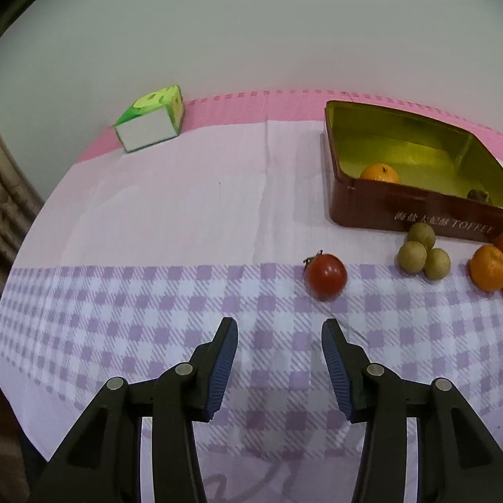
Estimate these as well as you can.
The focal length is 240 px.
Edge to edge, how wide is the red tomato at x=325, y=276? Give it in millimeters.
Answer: That'd be about 30 mm.
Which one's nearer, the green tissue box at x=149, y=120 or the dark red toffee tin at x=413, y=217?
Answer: The dark red toffee tin, I think.
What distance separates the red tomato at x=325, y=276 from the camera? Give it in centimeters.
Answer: Approximately 15.1 cm.
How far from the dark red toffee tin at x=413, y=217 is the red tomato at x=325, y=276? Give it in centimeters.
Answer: I'd say 9.9 cm.
